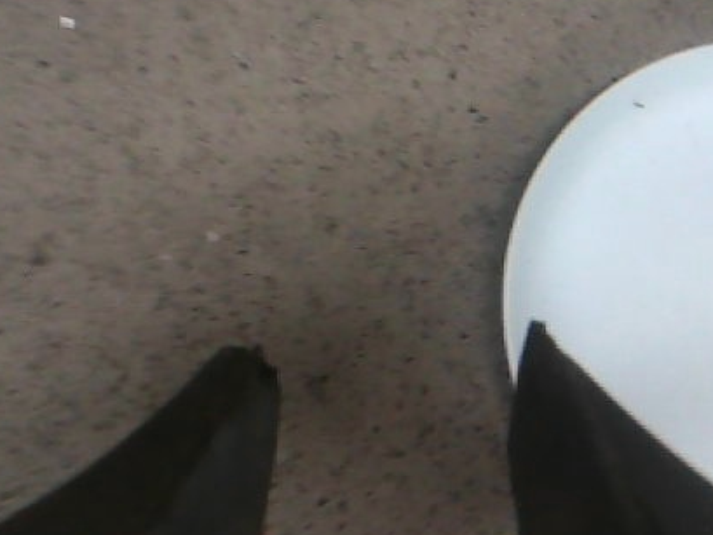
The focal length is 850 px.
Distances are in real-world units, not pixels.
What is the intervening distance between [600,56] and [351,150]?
0.092m

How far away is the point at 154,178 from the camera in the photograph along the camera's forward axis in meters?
0.276

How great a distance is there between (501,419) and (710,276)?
0.081 meters

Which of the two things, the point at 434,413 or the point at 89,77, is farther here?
the point at 89,77

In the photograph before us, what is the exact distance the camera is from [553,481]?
0.362 ft

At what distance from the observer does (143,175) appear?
10.87 inches

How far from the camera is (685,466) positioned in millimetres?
92

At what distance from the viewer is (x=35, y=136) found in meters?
0.279

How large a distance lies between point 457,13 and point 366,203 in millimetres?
76

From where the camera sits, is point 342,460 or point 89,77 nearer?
point 342,460

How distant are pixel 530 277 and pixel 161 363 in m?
0.113

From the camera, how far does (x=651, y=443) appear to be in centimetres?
9.6

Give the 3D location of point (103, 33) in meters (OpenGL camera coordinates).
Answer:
(-0.085, 0.078, -0.288)

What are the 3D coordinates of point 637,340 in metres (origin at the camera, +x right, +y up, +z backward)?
(0.086, -0.022, -0.261)

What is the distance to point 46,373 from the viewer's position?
0.261m

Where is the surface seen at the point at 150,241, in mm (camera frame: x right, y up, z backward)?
(-64, 8, -271)

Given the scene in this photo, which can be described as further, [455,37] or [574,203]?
[455,37]

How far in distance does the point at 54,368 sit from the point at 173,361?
0.034m

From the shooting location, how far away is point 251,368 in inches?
4.57

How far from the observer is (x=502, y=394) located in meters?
0.260

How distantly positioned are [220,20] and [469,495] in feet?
0.571
